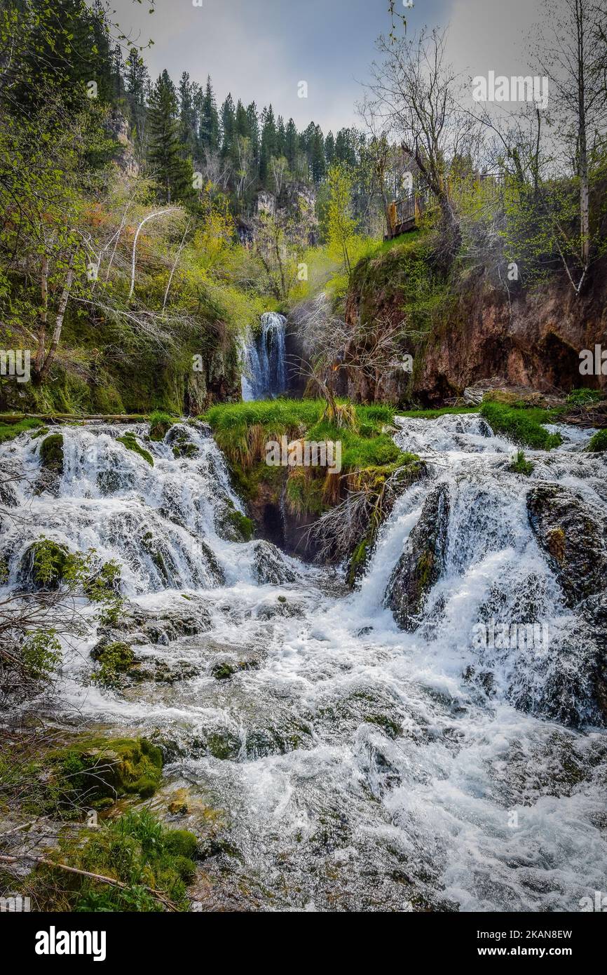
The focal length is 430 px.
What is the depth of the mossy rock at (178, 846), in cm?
322.1
